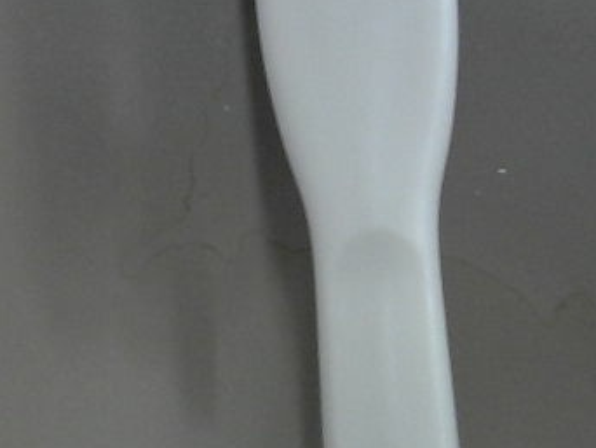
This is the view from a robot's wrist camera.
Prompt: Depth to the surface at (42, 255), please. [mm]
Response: 211

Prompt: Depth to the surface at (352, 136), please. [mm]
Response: 165

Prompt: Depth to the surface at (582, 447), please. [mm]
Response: 207

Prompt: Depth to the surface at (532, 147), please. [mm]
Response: 201

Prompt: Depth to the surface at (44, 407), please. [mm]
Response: 215

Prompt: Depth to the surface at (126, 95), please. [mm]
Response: 206

